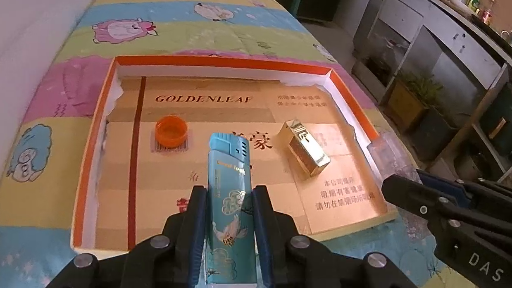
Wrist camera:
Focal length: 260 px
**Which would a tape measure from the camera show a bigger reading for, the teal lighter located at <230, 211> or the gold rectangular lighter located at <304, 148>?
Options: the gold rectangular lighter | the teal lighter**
the gold rectangular lighter

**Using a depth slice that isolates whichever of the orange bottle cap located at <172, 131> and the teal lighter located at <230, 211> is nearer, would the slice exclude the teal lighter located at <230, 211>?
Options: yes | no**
no

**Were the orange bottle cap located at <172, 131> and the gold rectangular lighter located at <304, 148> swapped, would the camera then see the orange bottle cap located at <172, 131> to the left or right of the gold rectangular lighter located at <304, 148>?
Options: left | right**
right

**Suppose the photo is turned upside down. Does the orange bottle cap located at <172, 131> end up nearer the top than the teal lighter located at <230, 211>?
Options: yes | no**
no

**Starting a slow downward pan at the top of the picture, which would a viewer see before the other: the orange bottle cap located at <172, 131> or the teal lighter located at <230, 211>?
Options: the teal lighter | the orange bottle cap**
the orange bottle cap

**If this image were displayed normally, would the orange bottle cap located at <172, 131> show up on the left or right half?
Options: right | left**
left

